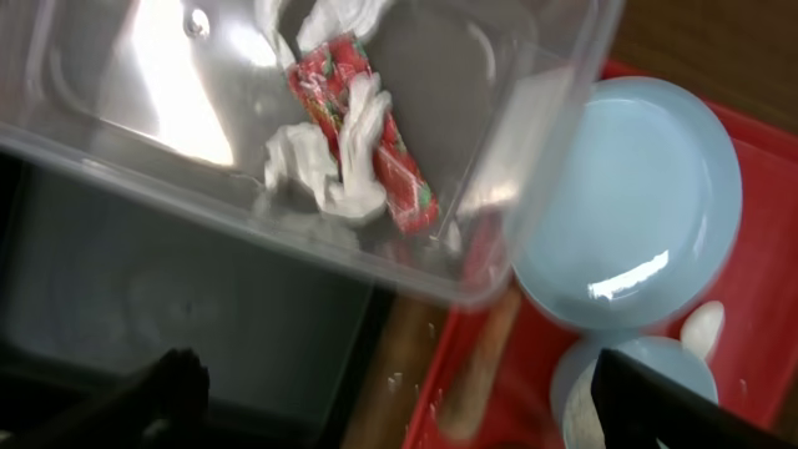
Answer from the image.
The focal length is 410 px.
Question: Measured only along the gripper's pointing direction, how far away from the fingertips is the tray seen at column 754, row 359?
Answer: 19.0 centimetres

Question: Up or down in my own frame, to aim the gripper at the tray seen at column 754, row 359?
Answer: down

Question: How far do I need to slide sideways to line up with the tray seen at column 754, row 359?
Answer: right 30.8 centimetres

